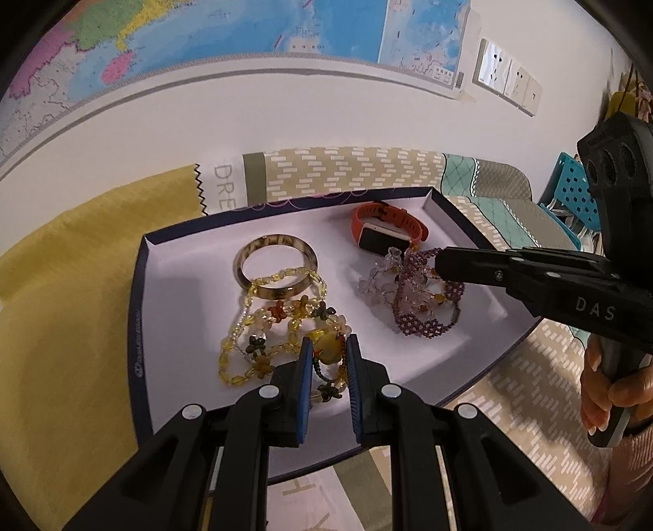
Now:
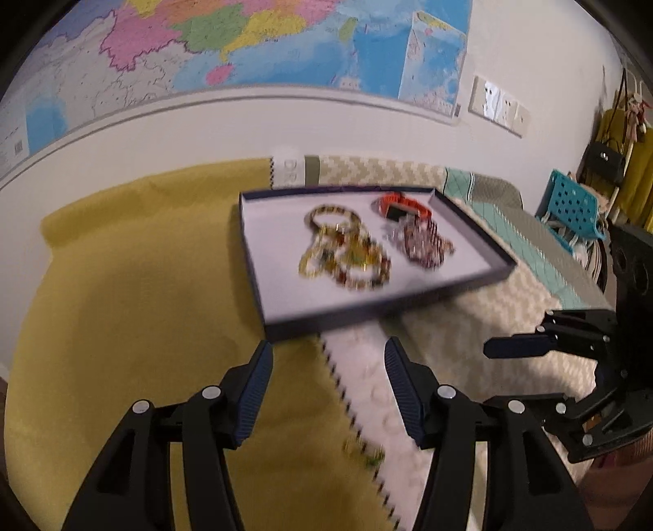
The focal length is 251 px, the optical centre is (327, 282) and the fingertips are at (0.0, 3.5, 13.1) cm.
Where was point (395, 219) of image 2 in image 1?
[372, 251]
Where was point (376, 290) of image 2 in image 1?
[330, 404]
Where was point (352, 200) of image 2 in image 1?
[310, 220]
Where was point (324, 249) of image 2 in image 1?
[251, 333]
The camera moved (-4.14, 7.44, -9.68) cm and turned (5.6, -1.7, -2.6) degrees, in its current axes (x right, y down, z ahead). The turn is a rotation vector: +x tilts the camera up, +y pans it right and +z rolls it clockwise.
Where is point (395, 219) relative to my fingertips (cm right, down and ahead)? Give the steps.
Same point in image 1: (372, 251)
Lens distortion: small
With the camera's turn undone = (372, 251) rotated by (-5.6, 1.7, 2.6) degrees = (380, 278)
Shift in y = 278 − 219 = 59 px
Pixels from centre = 278 − 282 = -4 px
Depth = (focal length × move down − pixels from centre × move ahead) ÷ shift = (251 × 7.44 − (-4) × (-9.68)) ÷ 59 = (1867.44 − 38.72) ÷ 59 = 1828.72 ÷ 59 = 31.0 cm
Right of the camera ≈ 8.8 cm
Down from the camera ≈ -8.1 cm
From the fingertips = (right, down, depth) − fingertips = (8.8, -8.1, 31.0) − (0.0, 3.5, 13.1) = (8.8, -11.6, 17.9) cm
Would the fingertips close on that exact spot? no
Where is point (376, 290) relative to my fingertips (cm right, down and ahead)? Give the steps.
Same point in image 1: (330, 404)
Lens distortion: small
With the camera's turn undone = (330, 404) rotated by (-5.6, 1.7, 2.6) degrees = (331, 436)
Shift in y = 436 − 290 = 146 px
Pixels from centre = 436 − 282 = 154 px
Depth = (focal length × move down − pixels from centre × move ahead) ÷ shift = (251 × 7.44 − 154 × (-9.68)) ÷ 146 = (1867.44 − (-1490.72)) ÷ 146 = 3358.16 ÷ 146 = 23.0 cm
Right of the camera = (x − centre x) × depth ÷ focal length = (376 − 327) × 23.0 ÷ 251 = 4.5 cm
Down from the camera = (y − centre y) × depth ÷ focal length = (290 − 282) × 23.0 ÷ 251 = 0.7 cm
From the fingertips = (right, down, depth) − fingertips = (4.5, 0.7, 23.0) − (0.0, 3.5, 13.1) = (4.5, -2.8, 9.9) cm
Would the fingertips close on that exact spot? no
